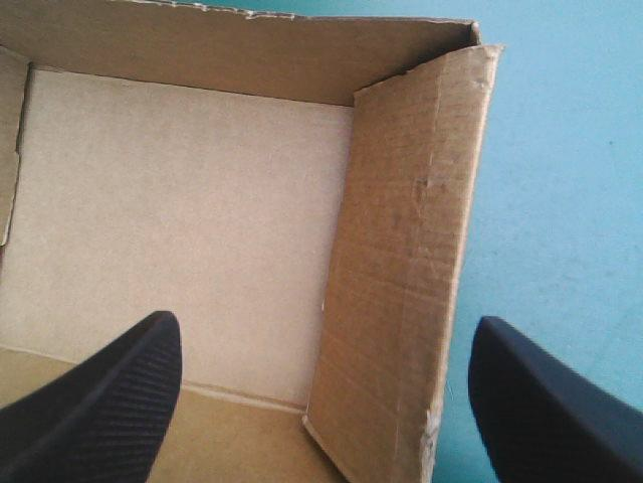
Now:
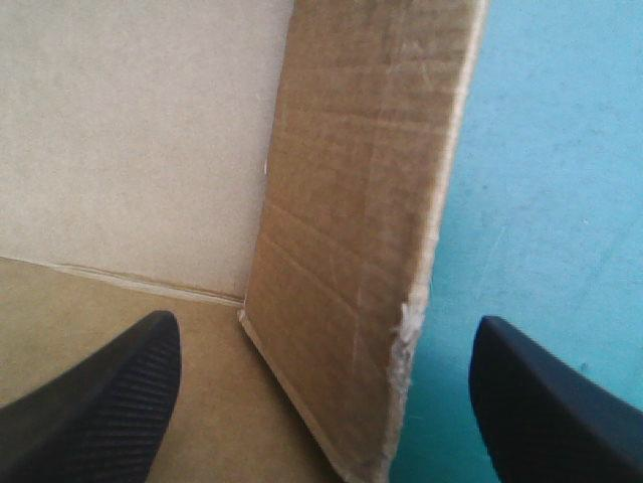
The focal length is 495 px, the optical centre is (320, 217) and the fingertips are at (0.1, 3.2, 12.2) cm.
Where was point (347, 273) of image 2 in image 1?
[389, 389]
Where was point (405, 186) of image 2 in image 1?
[425, 335]
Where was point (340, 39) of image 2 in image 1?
[377, 231]
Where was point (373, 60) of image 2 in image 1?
[400, 251]
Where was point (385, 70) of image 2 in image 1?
[408, 259]
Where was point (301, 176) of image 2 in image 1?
[353, 317]
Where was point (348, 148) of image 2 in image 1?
[386, 303]
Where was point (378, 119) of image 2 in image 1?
[405, 289]
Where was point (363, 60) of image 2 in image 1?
[394, 249]
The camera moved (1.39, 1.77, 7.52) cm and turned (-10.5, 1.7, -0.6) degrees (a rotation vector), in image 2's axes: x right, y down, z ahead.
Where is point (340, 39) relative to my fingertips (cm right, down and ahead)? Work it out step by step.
In image 1: (377, 231)
Lens distortion: small
With the camera's turn undone = (377, 231) rotated by (10.5, -1.7, 0.6) degrees = (363, 140)
Parallax in y = 140 − 39 = 101 px
Pixels from centre = 140 − 217 = -77 px
Depth = (focal length × move down − pixels from centre × move ahead) / parallax = (495 × 1.77 − (-77) × 7.52) / 101 = (876.15 − (-579.04)) / 101 = 1455.19 / 101 = 14.4 cm
Right of the camera = (x − centre x) × depth / focal length = (340 − 320) × 14.4 / 495 = 0.6 cm
Down from the camera = (y − centre y) × depth / focal length = (39 − 217) × 14.4 / 495 = -5.2 cm
From the fingertips = (right, down, depth) − fingertips = (0.6, -5.2, 14.4) − (0.1, 3.2, 12.2) = (0.5, -8.4, 2.2) cm
Between the fingers? no
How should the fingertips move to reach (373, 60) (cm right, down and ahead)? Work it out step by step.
In image 1: (400, 251)
Lens distortion: small
With the camera's turn undone = (400, 251) rotated by (10.5, -1.7, 0.6) degrees = (385, 161)
Parallax in y = 161 − 60 = 101 px
Pixels from centre = 161 − 217 = -56 px
Depth = (focal length × move down − pixels from centre × move ahead) / parallax = (495 × 1.77 − (-56) × 7.52) / 101 = (876.15 − (-421.12)) / 101 = 1297.27 / 101 = 12.8 cm
Right of the camera = (x − centre x) × depth / focal length = (373 − 320) × 12.8 / 495 = 1.4 cm
Down from the camera = (y − centre y) × depth / focal length = (60 − 217) × 12.8 / 495 = -4.1 cm
From the fingertips = (right, down, depth) − fingertips = (1.4, -4.1, 12.8) − (0.1, 3.2, 12.2) = (1.3, -7.3, 0.6) cm
Between the fingers? no
